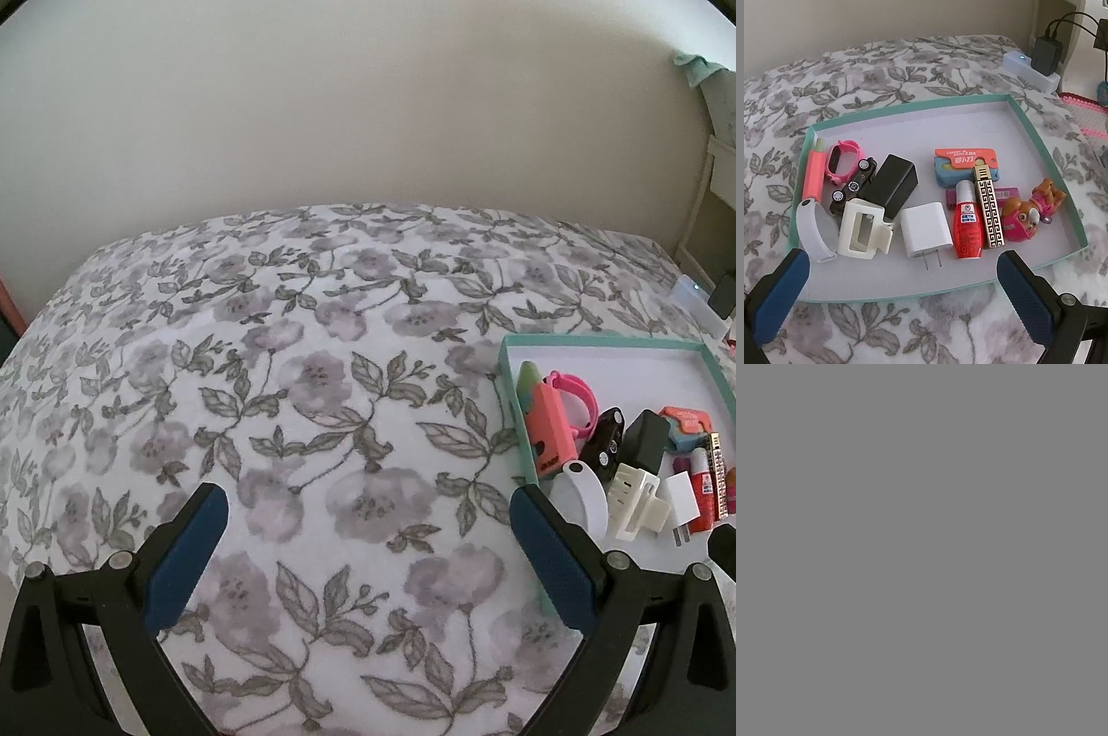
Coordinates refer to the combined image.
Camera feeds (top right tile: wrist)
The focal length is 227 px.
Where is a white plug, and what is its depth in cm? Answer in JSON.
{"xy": [926, 235], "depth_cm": 19.2}
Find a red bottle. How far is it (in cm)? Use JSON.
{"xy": [966, 228], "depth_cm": 19.3}
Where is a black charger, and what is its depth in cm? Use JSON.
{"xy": [894, 185], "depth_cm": 21.0}
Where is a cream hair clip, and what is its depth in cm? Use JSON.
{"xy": [859, 230], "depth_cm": 19.7}
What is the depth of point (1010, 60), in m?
0.348
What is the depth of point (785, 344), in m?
0.168
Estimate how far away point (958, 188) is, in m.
0.215
